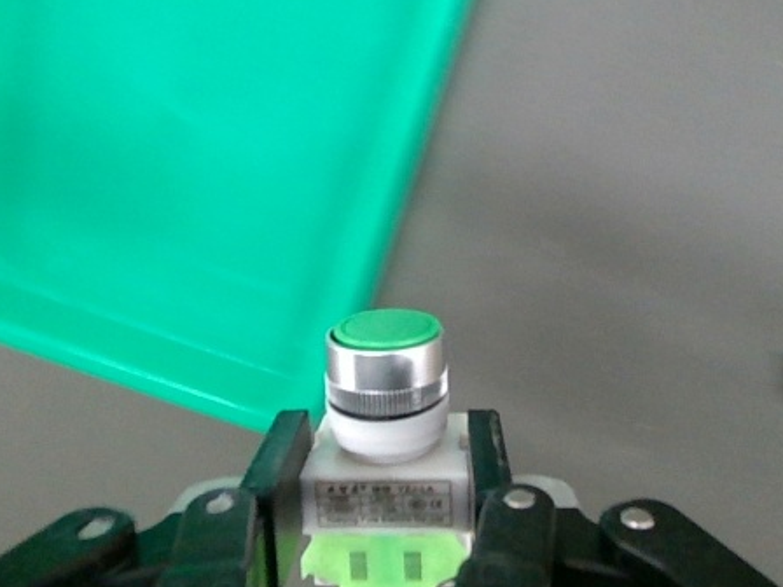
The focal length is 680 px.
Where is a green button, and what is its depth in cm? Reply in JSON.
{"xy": [378, 329], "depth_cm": 15.1}
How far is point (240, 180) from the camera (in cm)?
38.6
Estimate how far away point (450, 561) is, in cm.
14.5
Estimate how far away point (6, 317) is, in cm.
39.8
